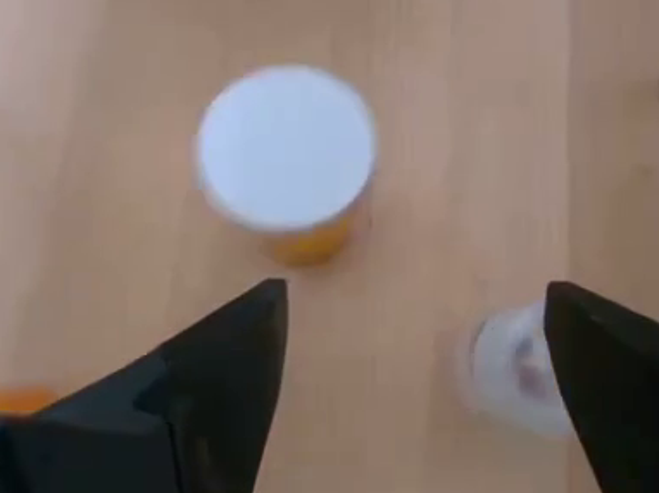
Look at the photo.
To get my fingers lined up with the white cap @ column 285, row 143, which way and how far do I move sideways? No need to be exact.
0.03 m left.
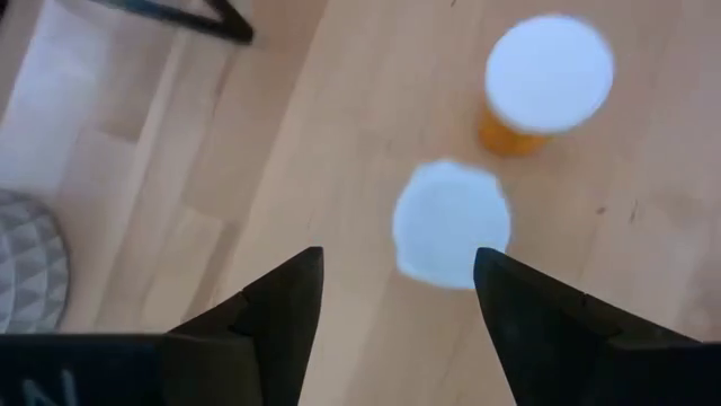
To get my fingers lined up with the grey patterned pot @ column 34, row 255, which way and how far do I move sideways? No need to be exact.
0.21 m left.
